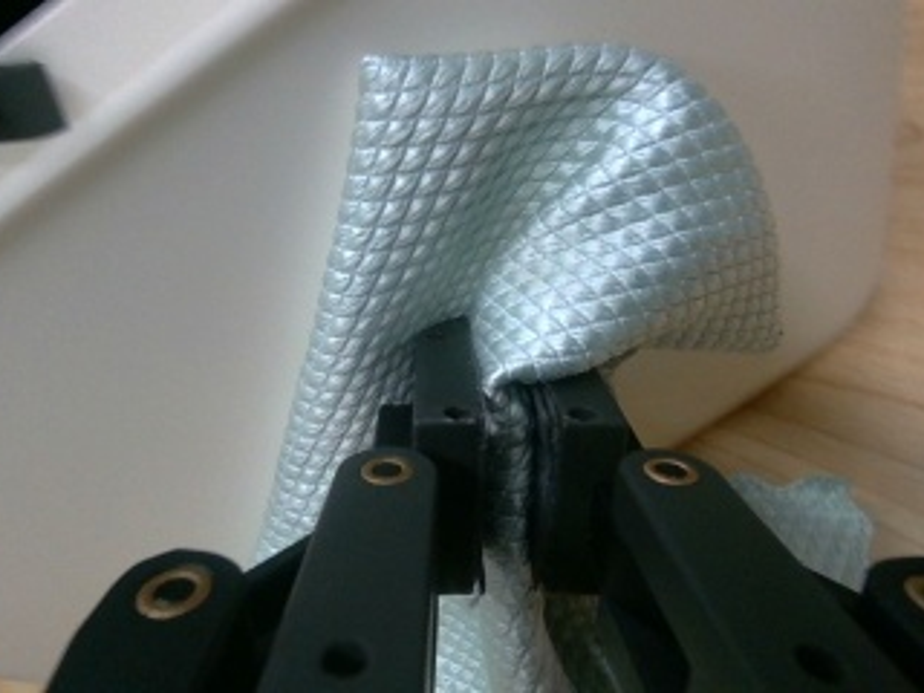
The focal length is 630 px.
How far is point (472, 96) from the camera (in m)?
0.078
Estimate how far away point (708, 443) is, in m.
0.177
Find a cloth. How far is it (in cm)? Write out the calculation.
Location: (541, 203)
Edge pixels: (382, 56), (514, 376)
Apparent size = sqrt((514 - 382)^2 + (376 - 56)^2) = 346 px
Real size ≈ 4.5 cm
Depth = focal length * real size / apparent size = 630 * 4.5 / 346 = 8.2 cm
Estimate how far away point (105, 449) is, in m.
0.107
